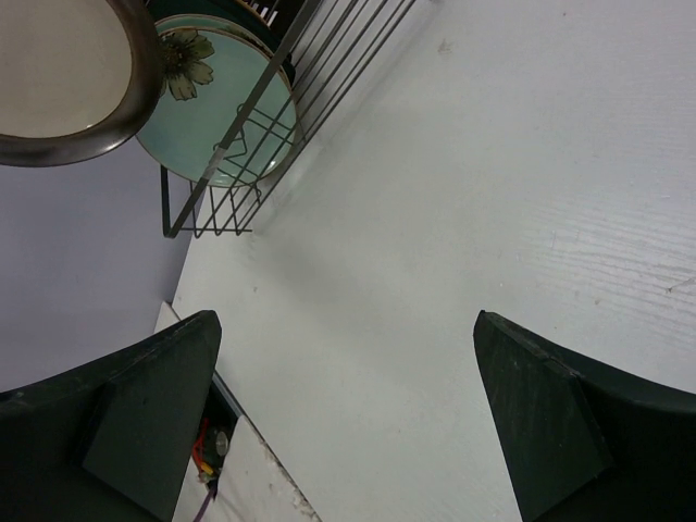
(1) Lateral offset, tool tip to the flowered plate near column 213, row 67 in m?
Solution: 0.147 to the left
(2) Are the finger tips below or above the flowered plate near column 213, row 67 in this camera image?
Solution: below
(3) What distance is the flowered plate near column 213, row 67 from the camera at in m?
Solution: 0.471
